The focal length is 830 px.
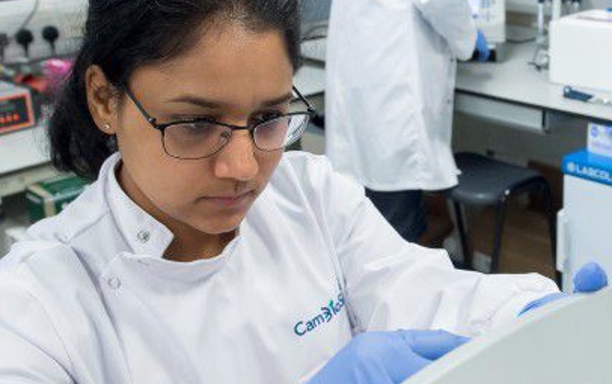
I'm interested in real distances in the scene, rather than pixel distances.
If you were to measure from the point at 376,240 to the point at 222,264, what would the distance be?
264 millimetres

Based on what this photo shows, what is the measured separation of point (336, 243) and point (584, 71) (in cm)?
169

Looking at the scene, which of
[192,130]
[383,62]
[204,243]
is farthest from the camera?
[383,62]

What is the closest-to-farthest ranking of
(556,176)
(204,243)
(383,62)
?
(204,243)
(383,62)
(556,176)

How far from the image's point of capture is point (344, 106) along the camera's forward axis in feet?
8.62

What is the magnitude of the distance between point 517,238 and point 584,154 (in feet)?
2.89

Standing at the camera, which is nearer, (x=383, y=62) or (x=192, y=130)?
(x=192, y=130)

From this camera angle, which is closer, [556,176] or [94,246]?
[94,246]

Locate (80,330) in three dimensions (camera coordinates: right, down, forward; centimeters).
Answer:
(-24, 15, 92)

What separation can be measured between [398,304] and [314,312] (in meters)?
0.13

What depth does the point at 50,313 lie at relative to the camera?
89 centimetres

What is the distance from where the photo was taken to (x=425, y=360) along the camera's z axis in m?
0.63

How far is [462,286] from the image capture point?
3.65ft

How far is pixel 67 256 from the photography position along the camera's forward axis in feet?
3.10

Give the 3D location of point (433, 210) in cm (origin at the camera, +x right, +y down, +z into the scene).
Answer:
(57, 8, 369)

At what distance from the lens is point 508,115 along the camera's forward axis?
8.59 feet

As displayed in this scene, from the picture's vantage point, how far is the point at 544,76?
109 inches

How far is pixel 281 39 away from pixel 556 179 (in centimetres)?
277

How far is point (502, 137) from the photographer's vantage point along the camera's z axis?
3.69 m

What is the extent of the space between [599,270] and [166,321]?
1.67 feet

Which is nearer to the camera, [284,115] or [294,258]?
[284,115]

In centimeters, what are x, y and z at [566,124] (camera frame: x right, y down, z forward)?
(106, -28, 335)

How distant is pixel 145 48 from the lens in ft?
2.81
